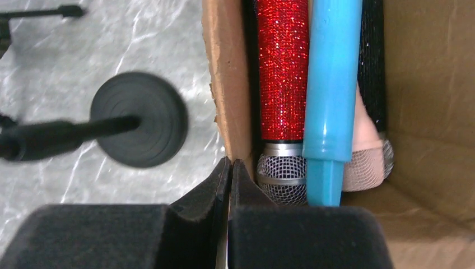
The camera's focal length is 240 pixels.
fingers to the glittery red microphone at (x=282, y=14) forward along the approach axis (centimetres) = 9
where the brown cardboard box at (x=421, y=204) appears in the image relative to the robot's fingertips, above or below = below
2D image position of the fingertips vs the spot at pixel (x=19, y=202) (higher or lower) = higher
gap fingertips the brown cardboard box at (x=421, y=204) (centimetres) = 14
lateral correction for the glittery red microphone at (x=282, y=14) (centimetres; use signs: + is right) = 3
